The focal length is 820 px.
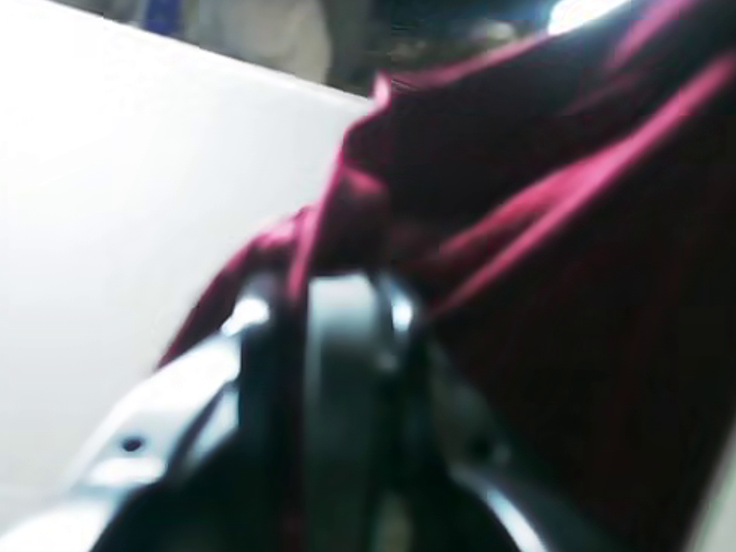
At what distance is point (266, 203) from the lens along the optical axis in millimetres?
636

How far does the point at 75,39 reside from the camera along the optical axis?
560mm

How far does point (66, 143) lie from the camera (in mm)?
571

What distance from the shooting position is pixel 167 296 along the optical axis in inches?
24.53

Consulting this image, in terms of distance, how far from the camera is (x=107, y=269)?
23.73 inches

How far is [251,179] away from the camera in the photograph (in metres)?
0.627

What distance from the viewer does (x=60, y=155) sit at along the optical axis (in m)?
0.572

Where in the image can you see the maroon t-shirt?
(609, 189)
